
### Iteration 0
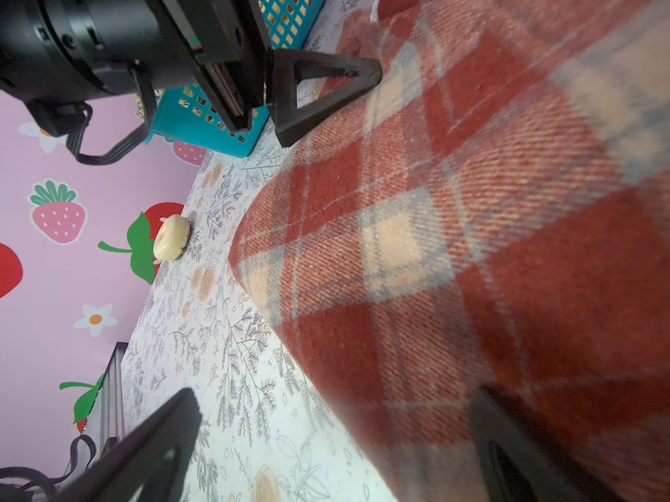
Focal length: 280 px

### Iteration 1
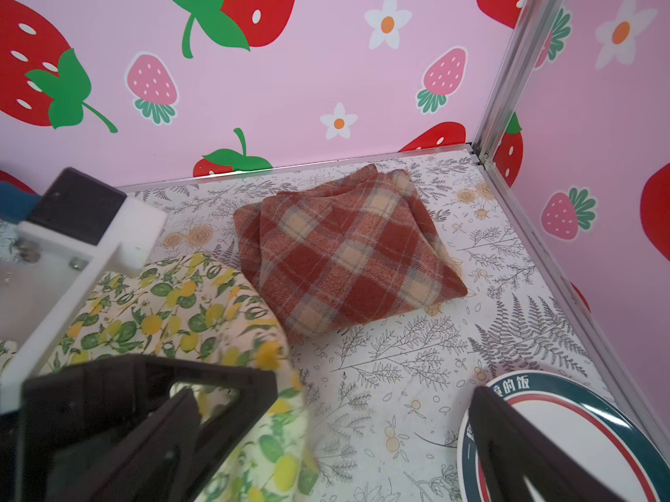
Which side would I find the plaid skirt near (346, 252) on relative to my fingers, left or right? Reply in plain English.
The answer is right.
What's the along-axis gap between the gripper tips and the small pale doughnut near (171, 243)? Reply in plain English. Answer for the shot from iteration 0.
That'd be 31.2 cm.
